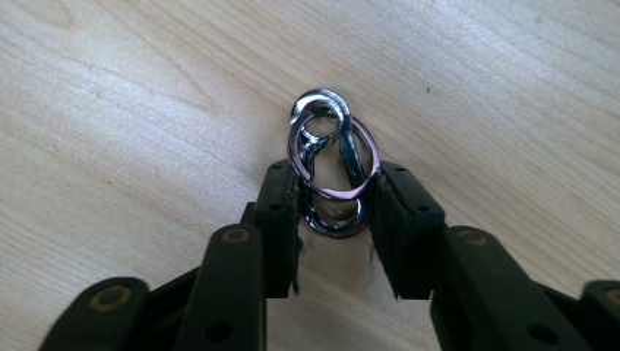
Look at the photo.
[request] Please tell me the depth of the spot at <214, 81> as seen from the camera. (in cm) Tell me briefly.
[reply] 9.9 cm or so.
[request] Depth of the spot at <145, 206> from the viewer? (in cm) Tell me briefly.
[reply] Maybe 10.9 cm.
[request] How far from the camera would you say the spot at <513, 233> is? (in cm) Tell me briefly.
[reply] Around 11.0 cm.
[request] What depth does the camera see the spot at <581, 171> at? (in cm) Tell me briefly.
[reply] The spot at <581, 171> sits about 10.5 cm away.
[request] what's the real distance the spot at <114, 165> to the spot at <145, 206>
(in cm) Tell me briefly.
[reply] ~1.7 cm
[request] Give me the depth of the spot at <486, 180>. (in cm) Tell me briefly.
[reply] Approximately 10.6 cm.
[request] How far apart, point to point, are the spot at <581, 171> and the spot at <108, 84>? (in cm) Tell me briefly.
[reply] That's roughly 15.7 cm.
